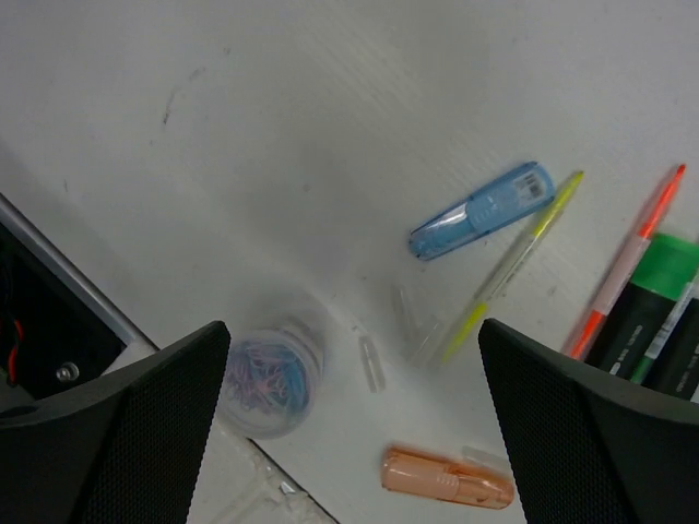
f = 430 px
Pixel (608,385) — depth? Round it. 9 centimetres
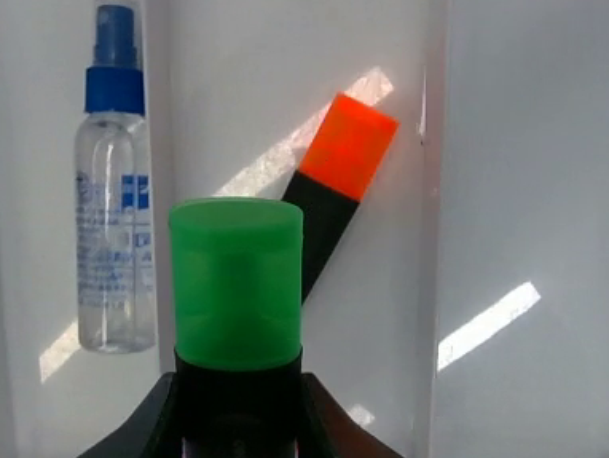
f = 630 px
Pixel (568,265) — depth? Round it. 25 centimetres
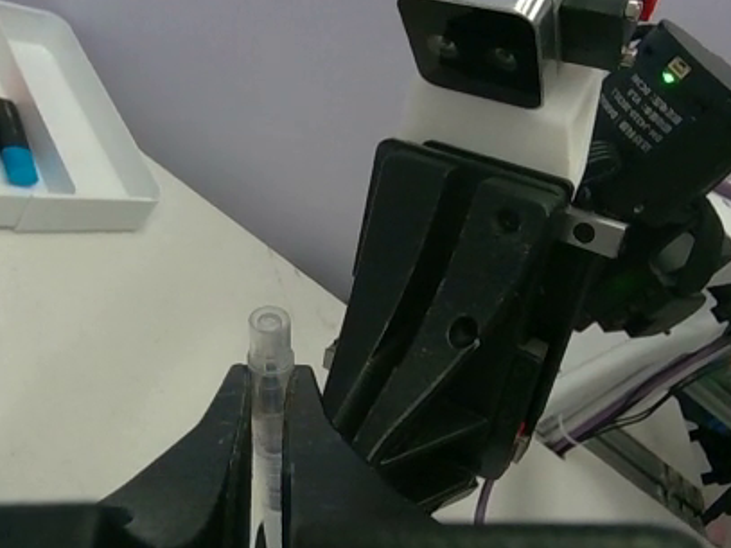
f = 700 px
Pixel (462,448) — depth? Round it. 23 centimetres
